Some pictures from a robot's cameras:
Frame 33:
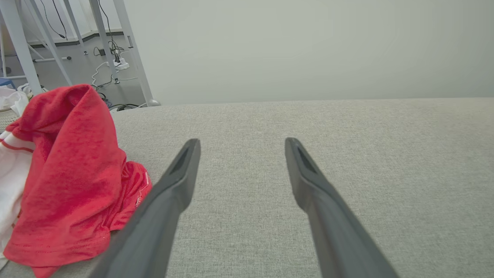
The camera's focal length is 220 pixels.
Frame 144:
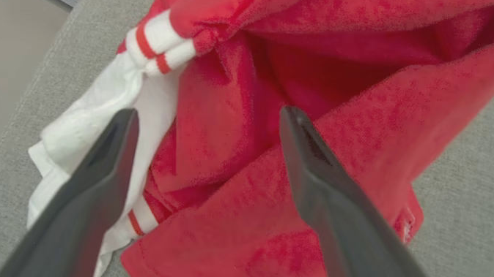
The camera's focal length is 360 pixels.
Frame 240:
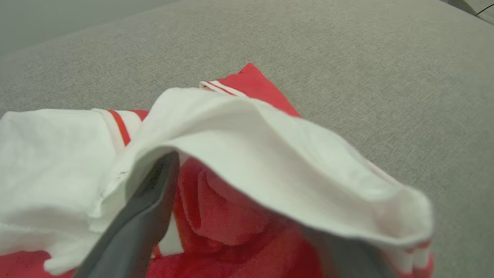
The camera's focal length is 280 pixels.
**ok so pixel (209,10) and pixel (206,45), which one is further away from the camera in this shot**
pixel (209,10)

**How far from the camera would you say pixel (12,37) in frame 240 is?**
45.1 cm

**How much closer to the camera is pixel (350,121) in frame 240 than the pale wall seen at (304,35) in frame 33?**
33.5 cm

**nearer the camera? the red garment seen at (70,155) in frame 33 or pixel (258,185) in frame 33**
the red garment seen at (70,155) in frame 33

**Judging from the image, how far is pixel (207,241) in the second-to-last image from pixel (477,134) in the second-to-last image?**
17.5 cm

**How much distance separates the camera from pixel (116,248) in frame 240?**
6.4 cm

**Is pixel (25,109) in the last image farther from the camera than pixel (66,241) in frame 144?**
yes

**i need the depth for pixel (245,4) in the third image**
38.5 cm

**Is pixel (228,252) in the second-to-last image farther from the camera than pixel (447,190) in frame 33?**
no

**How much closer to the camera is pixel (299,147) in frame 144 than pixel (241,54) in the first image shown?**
53.2 cm

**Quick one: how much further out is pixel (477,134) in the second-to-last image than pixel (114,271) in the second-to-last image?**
3.5 cm

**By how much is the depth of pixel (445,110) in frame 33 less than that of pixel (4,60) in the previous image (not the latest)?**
18.6 cm

